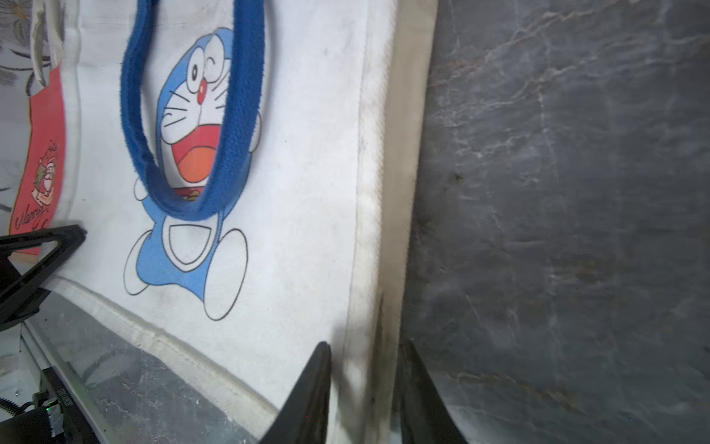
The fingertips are three centimetres off the table.
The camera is eleven centimetres above the table.
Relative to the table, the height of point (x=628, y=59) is zero centimetres.
